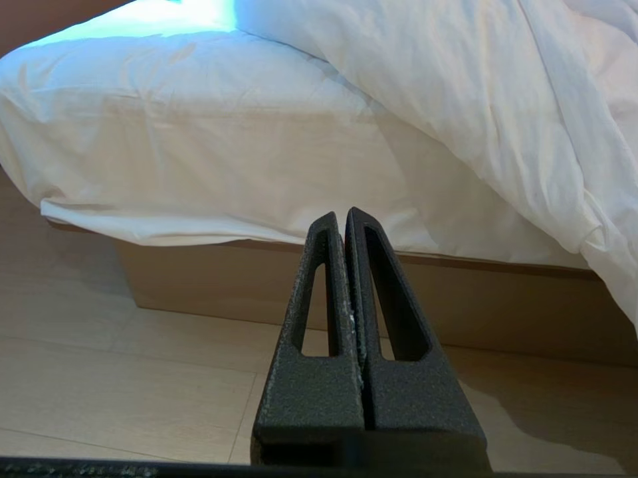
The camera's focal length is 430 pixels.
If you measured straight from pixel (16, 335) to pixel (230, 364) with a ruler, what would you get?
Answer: 20.3 inches
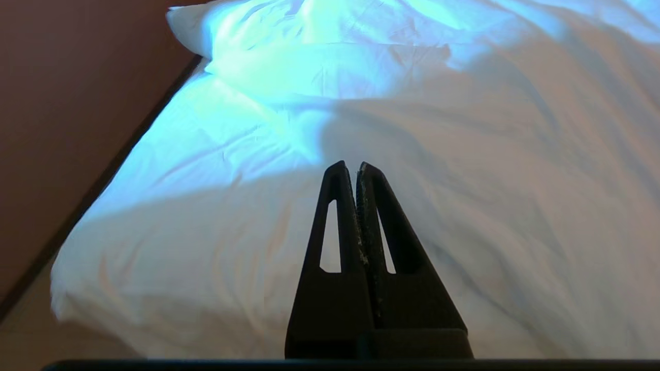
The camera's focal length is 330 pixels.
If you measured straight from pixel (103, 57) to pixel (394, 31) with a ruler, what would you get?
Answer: 59.0 inches
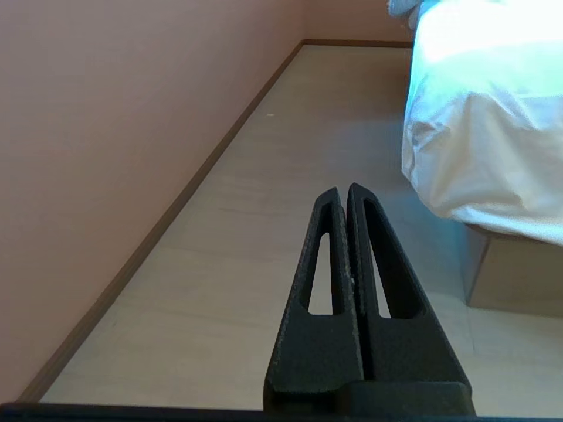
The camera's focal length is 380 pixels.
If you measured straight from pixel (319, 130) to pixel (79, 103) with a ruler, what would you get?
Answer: 41.3 inches
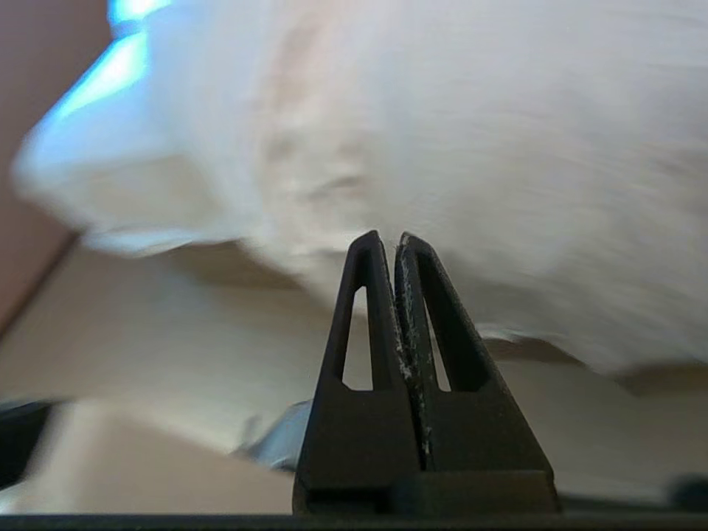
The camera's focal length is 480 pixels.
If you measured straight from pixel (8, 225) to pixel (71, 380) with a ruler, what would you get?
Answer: 30.0 inches
